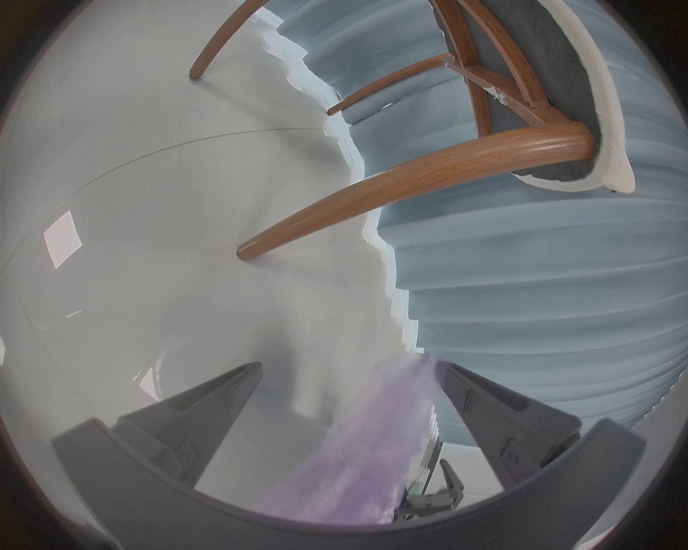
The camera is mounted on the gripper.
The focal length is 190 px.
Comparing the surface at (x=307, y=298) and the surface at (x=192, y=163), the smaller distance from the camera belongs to the surface at (x=192, y=163).
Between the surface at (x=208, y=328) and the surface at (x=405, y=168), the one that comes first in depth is the surface at (x=405, y=168).
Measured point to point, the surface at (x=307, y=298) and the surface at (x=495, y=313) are 25 in apart.
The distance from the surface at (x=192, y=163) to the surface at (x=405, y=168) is 12 in.
